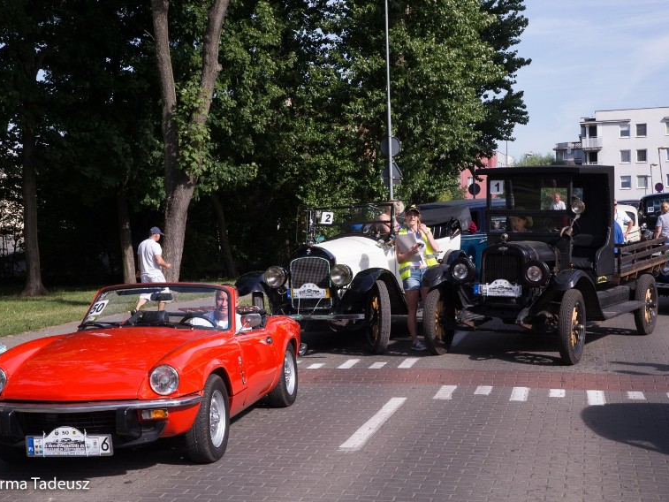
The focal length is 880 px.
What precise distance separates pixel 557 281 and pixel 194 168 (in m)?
10.5

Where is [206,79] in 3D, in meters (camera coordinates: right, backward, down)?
(-2.97, -20.34, -3.96)

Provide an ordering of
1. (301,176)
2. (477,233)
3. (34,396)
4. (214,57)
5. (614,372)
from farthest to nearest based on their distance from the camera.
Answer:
(301,176)
(214,57)
(477,233)
(614,372)
(34,396)

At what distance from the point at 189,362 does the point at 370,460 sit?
61.5 inches

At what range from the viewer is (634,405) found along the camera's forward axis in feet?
28.7

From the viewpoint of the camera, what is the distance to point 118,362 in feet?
20.6

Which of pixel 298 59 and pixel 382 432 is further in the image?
pixel 298 59

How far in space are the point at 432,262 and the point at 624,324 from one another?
4364 millimetres

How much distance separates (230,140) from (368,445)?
22.0 m

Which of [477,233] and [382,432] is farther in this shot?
[477,233]

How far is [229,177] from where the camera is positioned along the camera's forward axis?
27.7 metres

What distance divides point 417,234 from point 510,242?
159cm

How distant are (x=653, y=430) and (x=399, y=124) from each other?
21914 millimetres

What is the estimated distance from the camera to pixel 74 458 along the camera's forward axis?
671 cm

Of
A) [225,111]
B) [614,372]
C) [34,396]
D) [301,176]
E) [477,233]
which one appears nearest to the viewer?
[34,396]

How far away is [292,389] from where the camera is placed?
897 centimetres

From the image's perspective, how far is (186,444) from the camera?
6391 mm

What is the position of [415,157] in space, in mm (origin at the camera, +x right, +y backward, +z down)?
(2639, -28534, -3027)

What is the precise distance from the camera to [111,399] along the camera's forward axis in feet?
19.4

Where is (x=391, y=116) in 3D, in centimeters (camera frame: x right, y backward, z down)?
(188, -2883, -442)

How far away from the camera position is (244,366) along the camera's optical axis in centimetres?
726

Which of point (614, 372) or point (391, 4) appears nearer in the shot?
point (614, 372)

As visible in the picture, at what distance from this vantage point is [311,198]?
94.5ft
